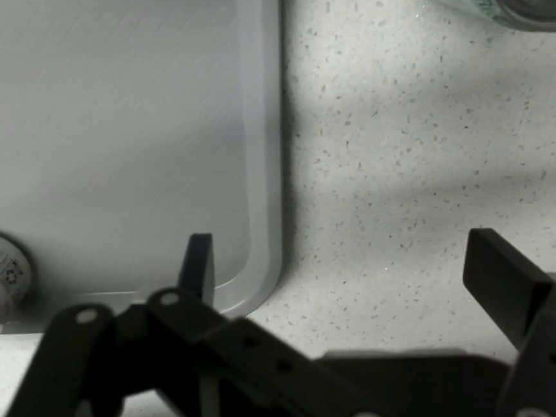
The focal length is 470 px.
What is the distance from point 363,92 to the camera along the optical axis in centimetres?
26.2

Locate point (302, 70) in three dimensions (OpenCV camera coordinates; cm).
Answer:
(1.3, -7.5, 25.4)

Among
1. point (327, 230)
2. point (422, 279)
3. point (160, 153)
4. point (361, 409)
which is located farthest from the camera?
point (422, 279)

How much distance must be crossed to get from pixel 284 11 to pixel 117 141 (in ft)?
0.384

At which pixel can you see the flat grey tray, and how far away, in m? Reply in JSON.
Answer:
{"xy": [105, 112], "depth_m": 0.256}

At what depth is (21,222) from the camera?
0.286 meters

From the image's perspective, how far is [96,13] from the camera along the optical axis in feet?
0.757

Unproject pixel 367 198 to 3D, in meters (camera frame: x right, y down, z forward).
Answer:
(0.055, -0.006, 0.295)

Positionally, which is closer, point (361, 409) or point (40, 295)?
point (361, 409)

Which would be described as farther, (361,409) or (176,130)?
(176,130)

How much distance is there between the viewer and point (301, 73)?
0.836ft

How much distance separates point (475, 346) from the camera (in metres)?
0.361

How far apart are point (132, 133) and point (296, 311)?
16.8 cm

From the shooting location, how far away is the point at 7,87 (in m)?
0.245

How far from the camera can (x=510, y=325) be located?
13.8cm

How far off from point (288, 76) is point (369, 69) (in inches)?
1.72

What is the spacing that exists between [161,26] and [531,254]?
0.272 m

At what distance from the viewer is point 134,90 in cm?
25.1
